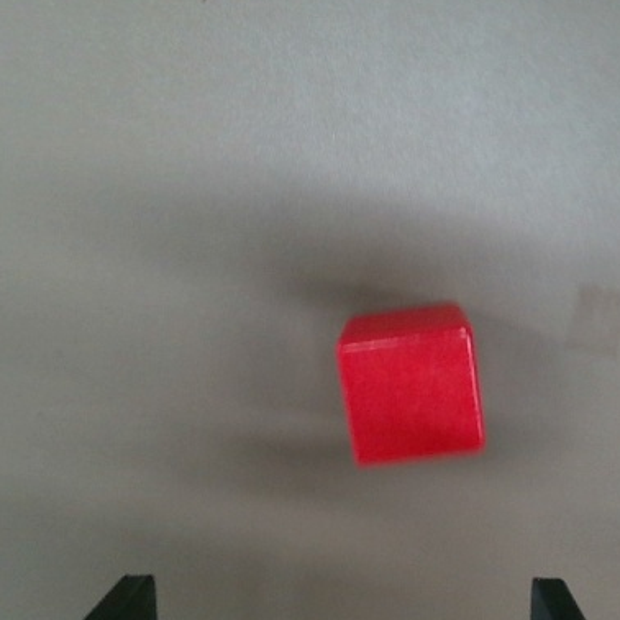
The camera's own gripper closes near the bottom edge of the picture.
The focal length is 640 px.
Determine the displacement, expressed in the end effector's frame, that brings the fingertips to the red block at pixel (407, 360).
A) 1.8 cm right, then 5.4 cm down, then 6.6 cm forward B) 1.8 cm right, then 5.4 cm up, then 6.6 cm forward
B)
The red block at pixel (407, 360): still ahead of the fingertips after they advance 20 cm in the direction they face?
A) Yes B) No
B)
